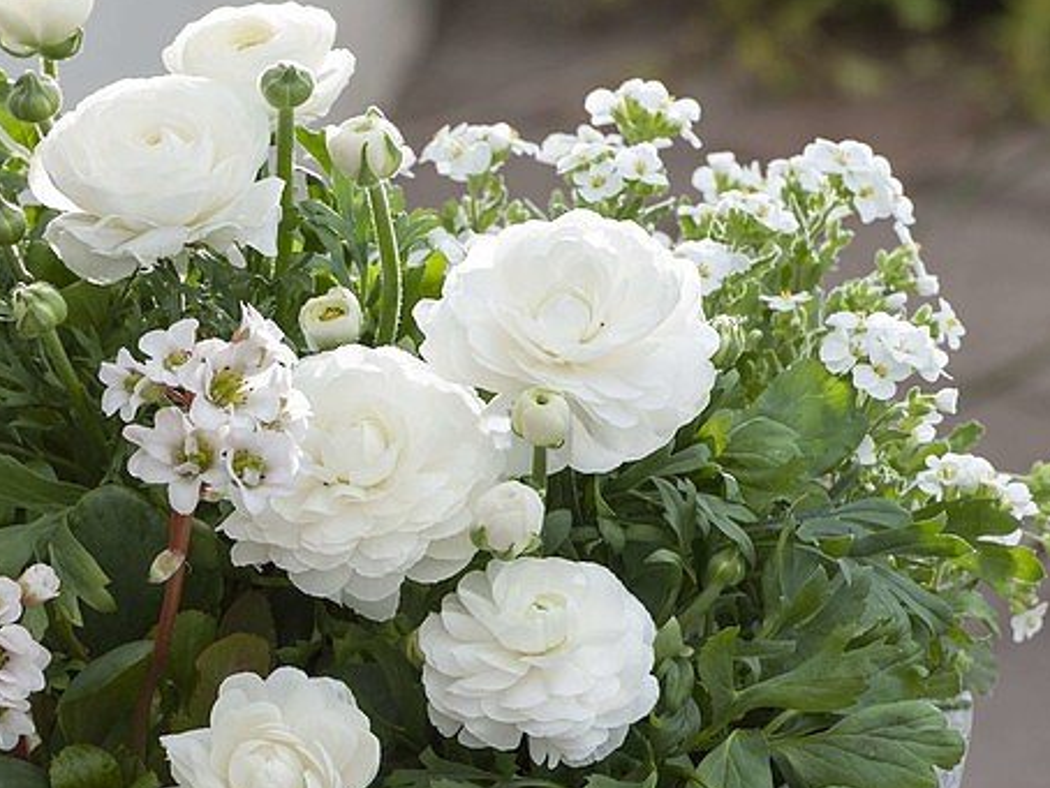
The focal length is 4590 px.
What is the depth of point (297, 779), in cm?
112.7
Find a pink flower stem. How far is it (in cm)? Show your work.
Pixel: (163, 627)
Edges: (137, 754), (188, 514)
Apparent span = √((188 - 137)² + (754 - 514)²) = 245 px
Physical span ≈ 6.1 cm
Depth = focal length · physical span / apparent span = 4590 · 6.1 / 245 = 114.3 cm
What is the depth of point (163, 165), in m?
1.150
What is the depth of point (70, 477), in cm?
120.6
